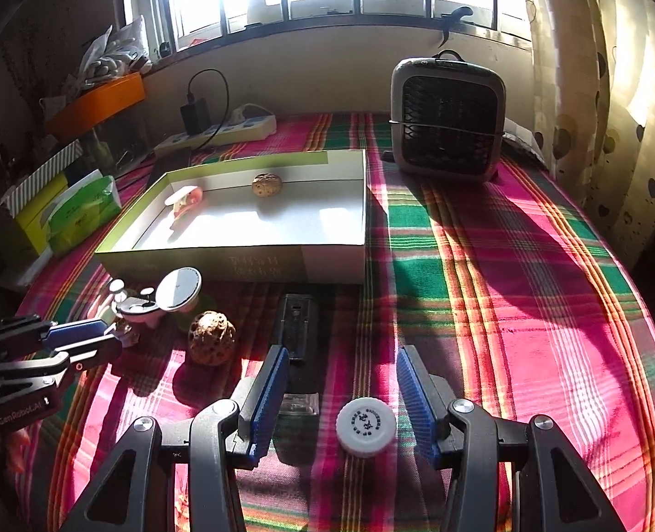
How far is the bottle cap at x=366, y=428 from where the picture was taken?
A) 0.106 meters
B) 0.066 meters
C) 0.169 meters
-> A) 0.106 meters
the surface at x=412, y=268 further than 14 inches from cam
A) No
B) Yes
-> A) No
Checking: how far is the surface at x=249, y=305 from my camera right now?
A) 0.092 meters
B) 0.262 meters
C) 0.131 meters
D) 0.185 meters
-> D) 0.185 meters
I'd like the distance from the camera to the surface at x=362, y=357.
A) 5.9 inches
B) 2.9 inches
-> A) 5.9 inches
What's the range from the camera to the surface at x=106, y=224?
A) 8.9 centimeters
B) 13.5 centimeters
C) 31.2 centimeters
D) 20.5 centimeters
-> C) 31.2 centimeters
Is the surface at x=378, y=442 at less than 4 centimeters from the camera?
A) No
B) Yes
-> A) No
